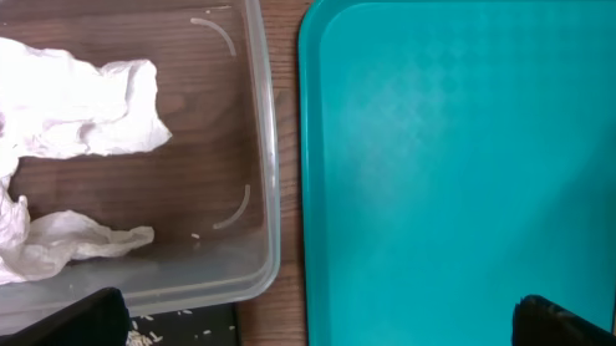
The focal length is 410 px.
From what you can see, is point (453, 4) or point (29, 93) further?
point (453, 4)

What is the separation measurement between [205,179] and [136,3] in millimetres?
130

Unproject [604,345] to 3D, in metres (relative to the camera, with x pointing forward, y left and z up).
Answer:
(0.067, -0.050, -0.029)

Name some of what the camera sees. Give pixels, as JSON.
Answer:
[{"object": "clear tub", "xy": [250, 92]}]

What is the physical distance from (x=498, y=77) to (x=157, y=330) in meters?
0.301

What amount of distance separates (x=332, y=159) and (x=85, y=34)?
190 mm

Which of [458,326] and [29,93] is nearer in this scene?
[29,93]

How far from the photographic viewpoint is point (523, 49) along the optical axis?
28.8cm

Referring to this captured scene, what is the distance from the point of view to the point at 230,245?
0.910 ft

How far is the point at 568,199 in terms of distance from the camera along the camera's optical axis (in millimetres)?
294

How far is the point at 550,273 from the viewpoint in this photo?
0.296 metres

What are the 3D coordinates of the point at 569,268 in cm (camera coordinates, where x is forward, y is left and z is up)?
(29.6, -19.7, -7.2)

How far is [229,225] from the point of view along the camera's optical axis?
0.286m

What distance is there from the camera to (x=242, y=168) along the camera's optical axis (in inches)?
11.20

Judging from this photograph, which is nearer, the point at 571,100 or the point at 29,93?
the point at 29,93

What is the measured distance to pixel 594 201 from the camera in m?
0.295

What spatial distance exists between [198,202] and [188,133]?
4.8cm

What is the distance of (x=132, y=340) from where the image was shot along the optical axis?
11.11 inches
